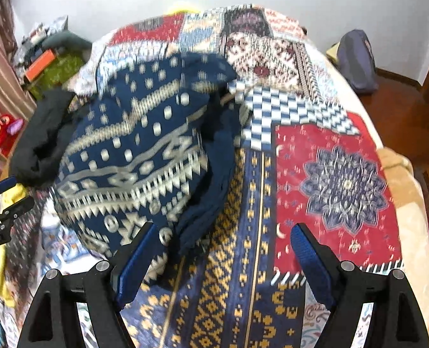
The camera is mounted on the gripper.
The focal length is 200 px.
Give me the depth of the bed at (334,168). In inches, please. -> From the viewpoint of this photo, the bed at (334,168) is 8.3 inches away.
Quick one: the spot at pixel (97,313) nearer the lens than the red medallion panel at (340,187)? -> yes
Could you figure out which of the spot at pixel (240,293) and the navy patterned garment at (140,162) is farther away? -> Of the spot at pixel (240,293) and the navy patterned garment at (140,162), the camera is farther from the navy patterned garment at (140,162).
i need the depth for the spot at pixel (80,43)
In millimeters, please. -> The camera is separated from the spot at pixel (80,43) by 1061 millimeters.
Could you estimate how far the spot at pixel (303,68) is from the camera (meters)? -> In this image, the depth of the spot at pixel (303,68) is roughly 0.368 meters.
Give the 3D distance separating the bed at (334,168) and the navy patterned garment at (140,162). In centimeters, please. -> In the real scene, the bed at (334,168) and the navy patterned garment at (140,162) are separated by 22.1 centimeters, point to point.
